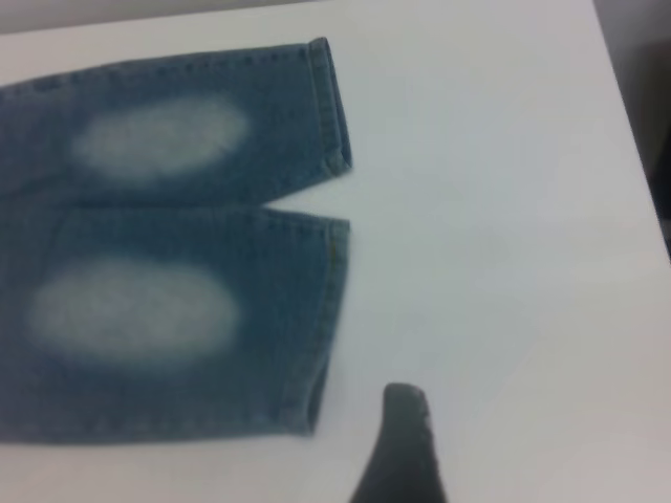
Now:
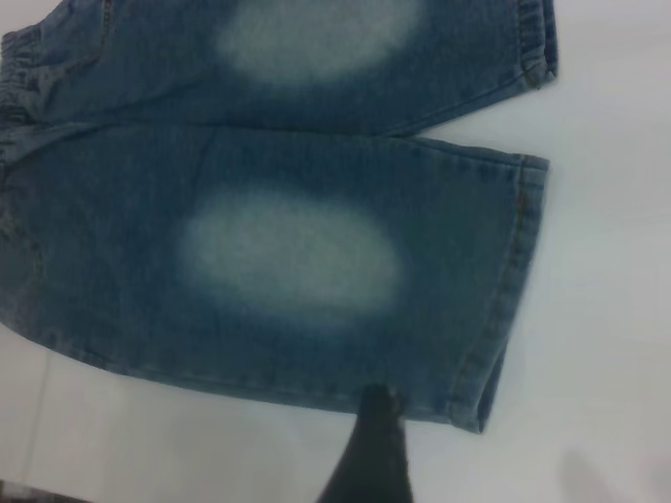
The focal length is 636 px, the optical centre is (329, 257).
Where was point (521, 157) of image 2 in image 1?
[329, 219]
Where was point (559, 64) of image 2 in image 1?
[353, 159]
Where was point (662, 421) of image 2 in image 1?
[448, 403]
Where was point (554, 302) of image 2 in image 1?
[361, 324]
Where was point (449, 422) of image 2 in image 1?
[283, 430]
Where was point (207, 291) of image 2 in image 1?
[54, 350]
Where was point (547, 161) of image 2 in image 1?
[348, 222]
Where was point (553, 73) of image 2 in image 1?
[349, 165]
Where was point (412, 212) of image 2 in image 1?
[246, 267]
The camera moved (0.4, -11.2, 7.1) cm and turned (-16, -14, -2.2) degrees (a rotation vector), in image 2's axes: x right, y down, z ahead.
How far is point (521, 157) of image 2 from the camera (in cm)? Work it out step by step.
Match in image 1: (329, 219)
Lens distortion: small
Corrected for the turn = (329, 219) rotated by (16, 14, 2.2) degrees = (499, 31)
Shift in y = 31 − 157 = -126 px
Pixels from centre = 31 − 257 = -226 px
Depth = (focal length × move down − pixels from centre × move ahead) ÷ shift = (636 × (-11.2) − (-226) × 7.1) ÷ (-126) = (-7123.2 − (-1604.6)) ÷ (-126) = -5518.6 ÷ (-126) = 43.8 cm
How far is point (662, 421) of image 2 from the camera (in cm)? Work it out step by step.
Match in image 1: (448, 403)
Lens distortion: small
Corrected for the turn = (448, 403) rotated by (16, 14, 2.2) degrees = (613, 234)
Shift in y = 234 − 421 = -187 px
Pixels from centre = 234 − 257 = -23 px
Depth = (focal length × move down − pixels from centre × move ahead) ÷ shift = (636 × (-11.2) − (-23) × 7.1) ÷ (-187) = (-7123.2 − (-163.3)) ÷ (-187) = -6959.9 ÷ (-187) = 37.2 cm
